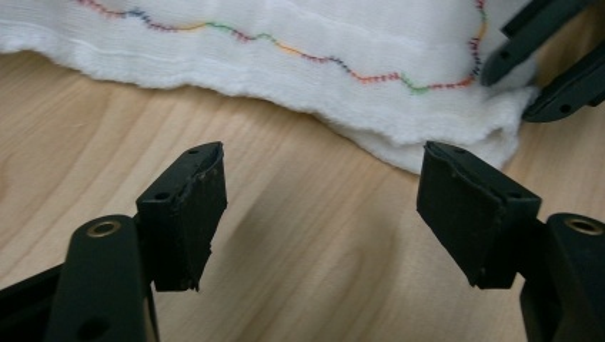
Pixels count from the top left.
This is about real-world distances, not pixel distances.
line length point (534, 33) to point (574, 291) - 10 cm
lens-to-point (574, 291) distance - 5 cm
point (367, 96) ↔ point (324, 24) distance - 4 cm
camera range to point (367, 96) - 13 cm
